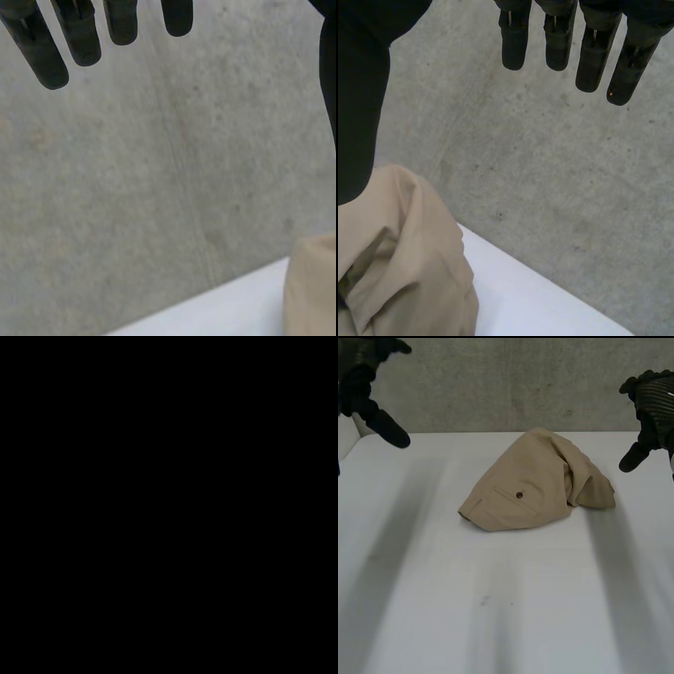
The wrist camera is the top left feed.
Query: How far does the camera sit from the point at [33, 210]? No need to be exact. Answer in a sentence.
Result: The point at [33, 210] sits about 656 mm away.
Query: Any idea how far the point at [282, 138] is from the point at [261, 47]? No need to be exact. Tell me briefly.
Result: approx 210 mm
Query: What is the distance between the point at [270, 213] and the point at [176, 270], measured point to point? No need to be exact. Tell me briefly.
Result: Roughly 246 mm in a straight line.
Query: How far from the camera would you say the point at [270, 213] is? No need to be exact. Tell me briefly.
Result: Looks like 778 mm.
